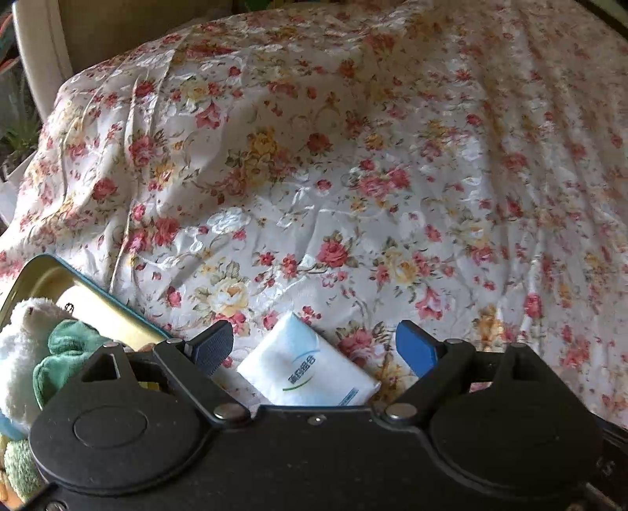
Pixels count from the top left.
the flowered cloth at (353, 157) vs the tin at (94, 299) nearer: The tin.
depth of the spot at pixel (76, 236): 21.5 cm.
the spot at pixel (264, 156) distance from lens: 24.6 cm.
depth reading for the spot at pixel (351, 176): 25.8 cm.
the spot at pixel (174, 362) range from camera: 8.0 cm.
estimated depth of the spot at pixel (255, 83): 22.8 cm.
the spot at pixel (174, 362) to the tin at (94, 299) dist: 17.7 cm.
